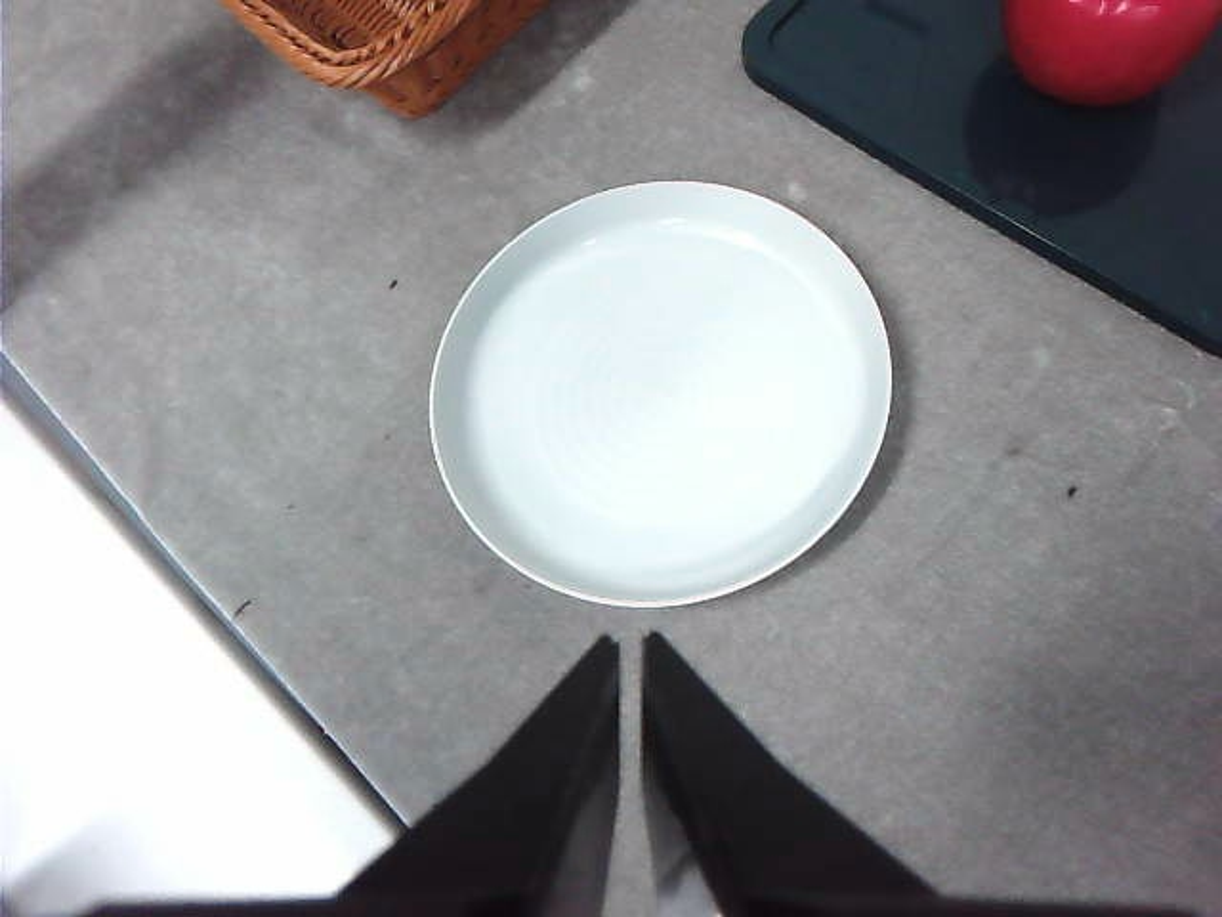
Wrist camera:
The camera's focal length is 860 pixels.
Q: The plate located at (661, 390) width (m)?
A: 0.186 meters.
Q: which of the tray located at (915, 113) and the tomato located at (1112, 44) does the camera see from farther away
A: The tray.
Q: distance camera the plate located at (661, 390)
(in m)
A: 0.358 meters.
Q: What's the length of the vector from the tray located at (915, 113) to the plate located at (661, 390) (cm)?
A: 16.8 centimeters.
